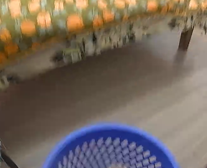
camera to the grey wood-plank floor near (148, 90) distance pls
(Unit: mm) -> Estimated at 851mm.
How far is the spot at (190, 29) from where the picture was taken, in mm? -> Estimated at 1085mm.
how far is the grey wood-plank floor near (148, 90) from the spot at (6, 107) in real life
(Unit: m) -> It comes to 0.624m.
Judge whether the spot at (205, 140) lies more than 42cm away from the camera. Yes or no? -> Yes.
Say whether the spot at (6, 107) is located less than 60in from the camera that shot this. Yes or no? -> Yes.
